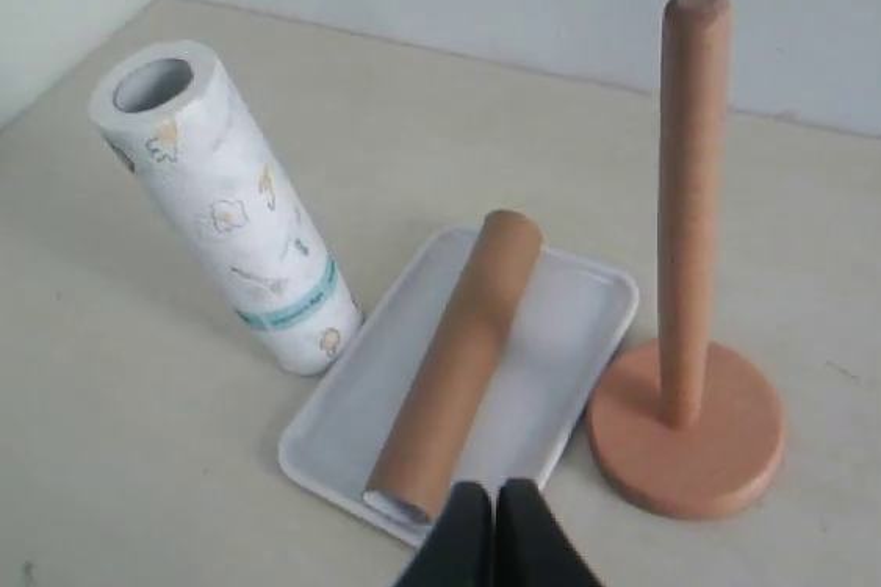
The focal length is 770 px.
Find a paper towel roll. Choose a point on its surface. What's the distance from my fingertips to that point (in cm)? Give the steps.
Where the fingertips would meet: at (495, 535), depth: about 12.0 cm
Paper towel roll: at (168, 108), depth: about 43.6 cm
Ahead = object depth - fingertip depth = 43.6 - 12.0 = 31.6 cm
Right of the fingertips: about -18.5 cm
Down from the fingertips: about -15.6 cm
Distance = sqrt(ahead^2 + right^2 + down^2) = sqrt(31.6^2 + (-18.5)^2 + (-15.6)^2) = 39.8 cm
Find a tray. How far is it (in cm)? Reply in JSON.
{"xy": [579, 304], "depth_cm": 61.3}
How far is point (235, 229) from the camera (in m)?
0.496
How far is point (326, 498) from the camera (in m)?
0.543
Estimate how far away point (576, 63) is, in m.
0.776
